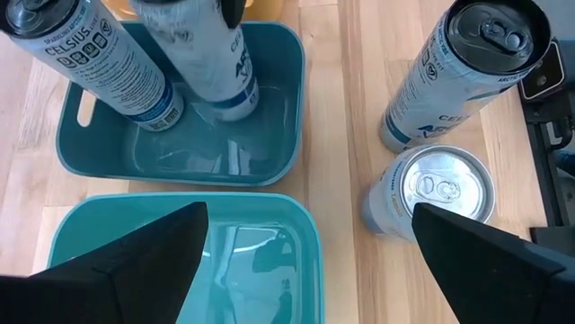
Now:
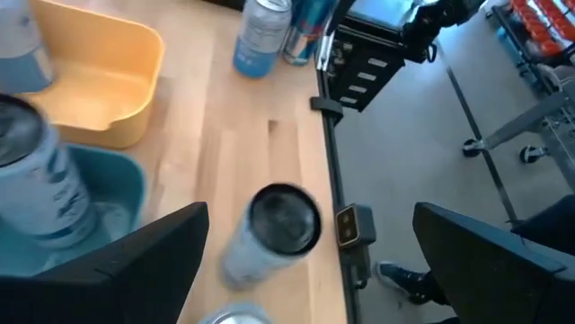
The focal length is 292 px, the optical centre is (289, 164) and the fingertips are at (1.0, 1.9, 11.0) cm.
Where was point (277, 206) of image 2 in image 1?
[482, 19]
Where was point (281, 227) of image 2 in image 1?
[491, 42]
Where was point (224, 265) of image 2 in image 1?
[389, 130]
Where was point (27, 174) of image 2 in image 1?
[211, 6]
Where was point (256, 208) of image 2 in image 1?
[453, 24]
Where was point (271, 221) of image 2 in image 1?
[474, 38]
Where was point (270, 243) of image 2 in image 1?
[475, 65]
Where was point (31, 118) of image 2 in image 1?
out of view
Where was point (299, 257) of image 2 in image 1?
[517, 78]
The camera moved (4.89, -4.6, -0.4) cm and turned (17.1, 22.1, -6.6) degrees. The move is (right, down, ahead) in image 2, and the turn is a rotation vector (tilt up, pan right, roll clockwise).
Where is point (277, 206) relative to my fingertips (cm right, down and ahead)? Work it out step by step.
Match in image 1: (482, 19)
Lens distortion: small
With the camera's turn undone = (482, 19) rotated by (-17.1, -22.1, 6.6) degrees = (346, 142)
Disparity in x = 346 - 277 = 69 px
Pixels from centre = 346 - 289 = 57 px
Depth = (focal length * move right - pixels from centre * move ahead) / disparity = (292 * 4.89 - 57 * (-0.4)) / 69 = (1427.88 - (-22.8)) / 69 = 1450.68 / 69 = 21.0 cm
Right of the camera = (x - centre x) * depth / focal length = (277 - 289) * 21.0 / 292 = -0.9 cm
Down from the camera = (y - centre y) * depth / focal length = (206 - 164) * 21.0 / 292 = 3.0 cm
From the fingertips = (right, down, depth) - fingertips = (-0.9, 3.0, 21.0) - (1.0, 1.9, 11.0) = (-1.9, 1.1, 10.0) cm
Would the fingertips close on that exact spot? no
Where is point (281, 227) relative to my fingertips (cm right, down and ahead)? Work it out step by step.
Match in image 1: (491, 42)
Lens distortion: small
With the camera's turn undone = (491, 42) rotated by (-17.1, -22.1, 6.6) degrees = (352, 160)
Disparity in x = 352 - 281 = 71 px
Pixels from centre = 352 - 289 = 63 px
Depth = (focal length * move right - pixels from centre * move ahead) / disparity = (292 * 4.89 - 63 * (-0.4)) / 71 = (1427.88 - (-25.2)) / 71 = 1453.08 / 71 = 20.5 cm
Right of the camera = (x - centre x) * depth / focal length = (281 - 289) * 20.5 / 292 = -0.6 cm
Down from the camera = (y - centre y) * depth / focal length = (227 - 164) * 20.5 / 292 = 4.4 cm
From the fingertips = (right, down, depth) - fingertips = (-0.6, 4.4, 20.5) - (1.0, 1.9, 11.0) = (-1.6, 2.5, 9.5) cm
Would the fingertips close on that exact spot? no
